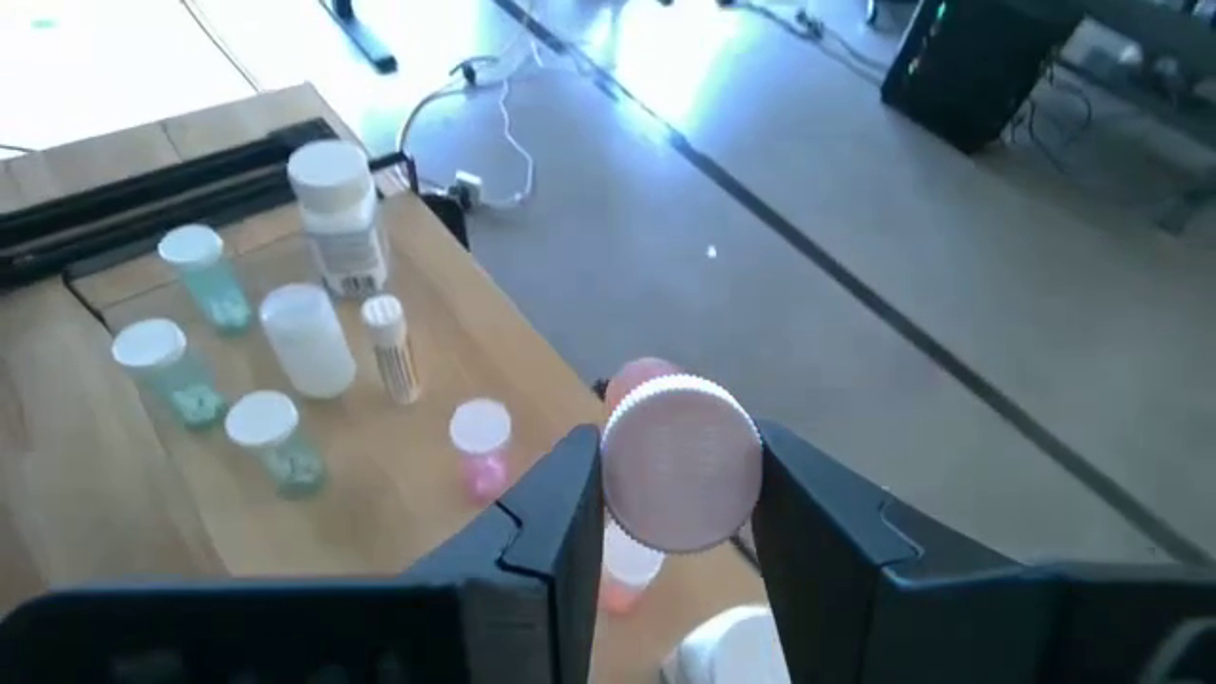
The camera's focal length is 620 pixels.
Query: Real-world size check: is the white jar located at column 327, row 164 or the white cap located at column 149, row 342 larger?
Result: The white jar.
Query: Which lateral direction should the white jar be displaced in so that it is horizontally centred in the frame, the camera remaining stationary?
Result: Right.
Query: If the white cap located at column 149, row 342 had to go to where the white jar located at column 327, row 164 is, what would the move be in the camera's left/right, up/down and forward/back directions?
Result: 5.7 cm right, 9.5 cm up, 4.9 cm forward.
